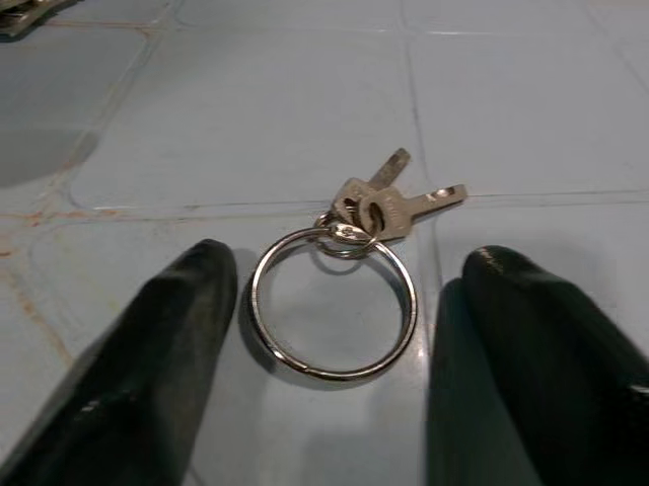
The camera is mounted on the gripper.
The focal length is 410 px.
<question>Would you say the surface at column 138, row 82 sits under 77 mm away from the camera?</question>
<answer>no</answer>
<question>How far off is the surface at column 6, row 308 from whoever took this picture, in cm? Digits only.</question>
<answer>9.4</answer>
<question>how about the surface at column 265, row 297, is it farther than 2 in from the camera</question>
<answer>yes</answer>
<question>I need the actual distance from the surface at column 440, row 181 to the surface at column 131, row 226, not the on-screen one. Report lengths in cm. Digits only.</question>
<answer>9.3</answer>
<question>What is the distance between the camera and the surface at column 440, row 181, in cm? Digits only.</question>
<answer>13.2</answer>
